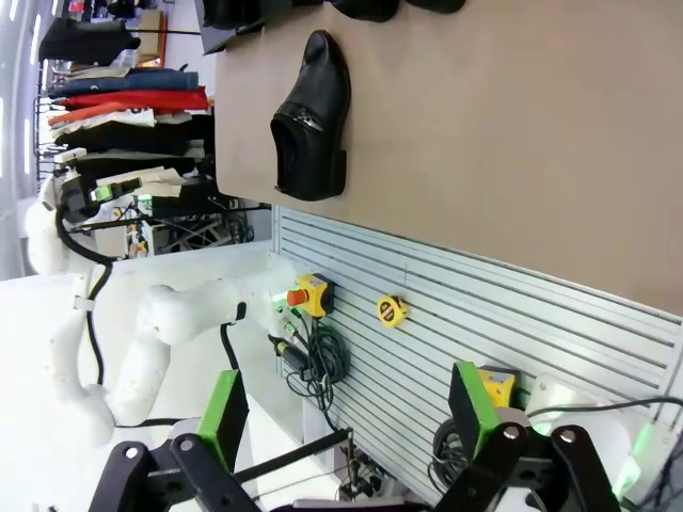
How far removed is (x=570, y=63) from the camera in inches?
11.49

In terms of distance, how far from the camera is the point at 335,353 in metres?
0.90

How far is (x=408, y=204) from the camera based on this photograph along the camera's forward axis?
0.50m

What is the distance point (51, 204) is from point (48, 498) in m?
1.87

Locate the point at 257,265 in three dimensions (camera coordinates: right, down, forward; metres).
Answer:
(-0.492, 0.014, 2.225)

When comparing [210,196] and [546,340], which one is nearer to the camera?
[546,340]

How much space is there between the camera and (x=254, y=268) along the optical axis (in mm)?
2201

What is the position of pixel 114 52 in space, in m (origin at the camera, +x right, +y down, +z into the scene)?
(-1.204, -1.111, 1.590)

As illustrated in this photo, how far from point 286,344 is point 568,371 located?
2.609ft

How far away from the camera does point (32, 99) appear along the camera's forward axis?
3062 mm

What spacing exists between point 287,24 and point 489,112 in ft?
1.59

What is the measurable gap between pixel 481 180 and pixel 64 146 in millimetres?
1822

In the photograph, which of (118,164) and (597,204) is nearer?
(597,204)

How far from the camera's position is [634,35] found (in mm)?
231

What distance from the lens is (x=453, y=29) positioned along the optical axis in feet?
1.27

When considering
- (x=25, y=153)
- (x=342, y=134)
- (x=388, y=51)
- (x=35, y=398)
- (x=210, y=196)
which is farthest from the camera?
(x=25, y=153)

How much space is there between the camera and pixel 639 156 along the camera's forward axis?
260mm

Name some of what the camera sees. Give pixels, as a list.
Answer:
- thin black cable (76,249)
